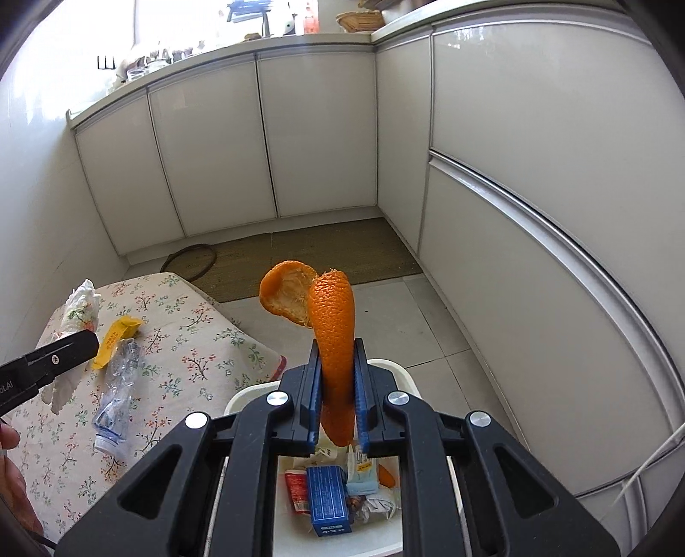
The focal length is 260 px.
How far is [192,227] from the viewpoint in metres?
0.94

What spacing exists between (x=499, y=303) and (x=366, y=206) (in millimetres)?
748

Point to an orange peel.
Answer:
[332,326]

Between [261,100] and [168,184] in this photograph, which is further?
[168,184]

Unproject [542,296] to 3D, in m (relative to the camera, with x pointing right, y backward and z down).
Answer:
(0.303, -0.303, 0.019)

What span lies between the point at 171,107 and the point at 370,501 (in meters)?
1.18

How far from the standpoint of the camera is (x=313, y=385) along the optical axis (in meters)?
0.09

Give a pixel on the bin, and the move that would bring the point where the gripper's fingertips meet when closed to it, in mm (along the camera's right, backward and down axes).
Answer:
(248, 392), offset (-106, -152, 92)

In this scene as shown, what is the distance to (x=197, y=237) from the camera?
0.99 meters

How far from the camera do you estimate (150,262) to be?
3.278 ft

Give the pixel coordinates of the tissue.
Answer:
[77,309]

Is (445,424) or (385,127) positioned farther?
(385,127)

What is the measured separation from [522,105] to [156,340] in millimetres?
666

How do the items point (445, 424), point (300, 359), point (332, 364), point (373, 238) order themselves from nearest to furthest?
point (445, 424) < point (332, 364) < point (300, 359) < point (373, 238)

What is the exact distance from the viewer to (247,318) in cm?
73.4

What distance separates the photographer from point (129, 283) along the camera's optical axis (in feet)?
1.47

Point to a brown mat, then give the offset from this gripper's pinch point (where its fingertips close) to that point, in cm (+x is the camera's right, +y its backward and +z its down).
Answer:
(326,253), offset (-4.2, -81.5, -14.5)

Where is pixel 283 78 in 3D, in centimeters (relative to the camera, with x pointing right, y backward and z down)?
(-17.9, -66.2, -67.6)

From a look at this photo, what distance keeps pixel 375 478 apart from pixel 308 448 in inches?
14.91

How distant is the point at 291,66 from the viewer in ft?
2.10

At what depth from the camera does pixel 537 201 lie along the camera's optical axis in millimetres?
285
